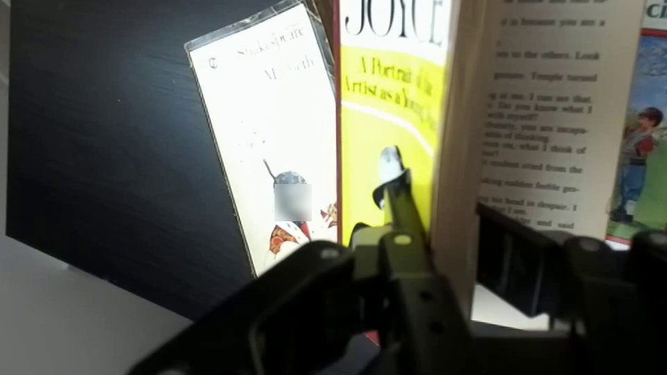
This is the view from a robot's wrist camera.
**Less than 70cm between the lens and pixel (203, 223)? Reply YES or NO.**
YES

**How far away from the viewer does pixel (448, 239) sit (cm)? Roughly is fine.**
Approximately 14cm

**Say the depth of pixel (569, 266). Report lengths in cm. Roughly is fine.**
Approximately 11cm

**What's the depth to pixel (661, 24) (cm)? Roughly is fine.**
Approximately 24cm

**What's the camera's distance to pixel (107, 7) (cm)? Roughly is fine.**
Approximately 37cm

